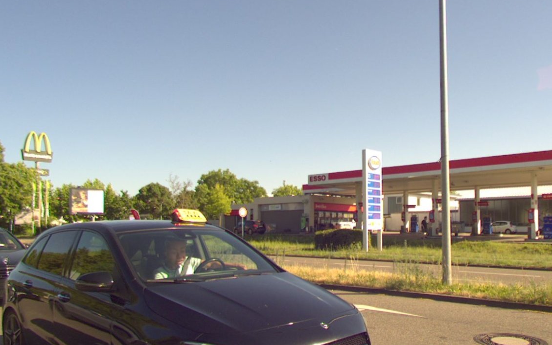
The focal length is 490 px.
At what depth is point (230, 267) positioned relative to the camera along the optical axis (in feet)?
17.0

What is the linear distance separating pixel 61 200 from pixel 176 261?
266 feet

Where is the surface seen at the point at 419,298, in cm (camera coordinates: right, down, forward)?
(273, 234, 899)

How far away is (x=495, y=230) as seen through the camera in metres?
52.4

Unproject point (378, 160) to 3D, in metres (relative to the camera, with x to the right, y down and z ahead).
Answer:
(6.74, -0.76, 31.81)

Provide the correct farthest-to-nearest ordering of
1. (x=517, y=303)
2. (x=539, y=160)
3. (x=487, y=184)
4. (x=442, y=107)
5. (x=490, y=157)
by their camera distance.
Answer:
1. (x=487, y=184)
2. (x=490, y=157)
3. (x=539, y=160)
4. (x=442, y=107)
5. (x=517, y=303)

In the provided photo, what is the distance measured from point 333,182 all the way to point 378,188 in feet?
39.5

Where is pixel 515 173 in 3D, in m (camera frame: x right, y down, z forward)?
(17.91, 0.02, 35.39)

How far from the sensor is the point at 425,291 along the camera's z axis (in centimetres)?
919

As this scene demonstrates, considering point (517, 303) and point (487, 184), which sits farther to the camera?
point (487, 184)

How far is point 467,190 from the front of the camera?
50459 mm

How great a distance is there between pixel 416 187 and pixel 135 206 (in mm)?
41985

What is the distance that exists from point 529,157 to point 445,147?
25924 millimetres

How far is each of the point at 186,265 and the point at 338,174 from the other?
127ft

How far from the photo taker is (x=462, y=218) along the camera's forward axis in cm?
5915

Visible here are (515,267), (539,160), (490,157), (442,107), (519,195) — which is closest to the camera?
(442,107)

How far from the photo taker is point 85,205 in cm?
5603

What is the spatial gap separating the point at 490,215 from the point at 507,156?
14.1m

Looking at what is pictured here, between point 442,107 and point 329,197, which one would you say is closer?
point 442,107

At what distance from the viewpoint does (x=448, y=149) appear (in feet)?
31.8

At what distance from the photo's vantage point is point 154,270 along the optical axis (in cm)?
512

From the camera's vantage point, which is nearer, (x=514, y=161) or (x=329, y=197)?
(x=514, y=161)

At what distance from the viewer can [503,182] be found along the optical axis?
42.6 m
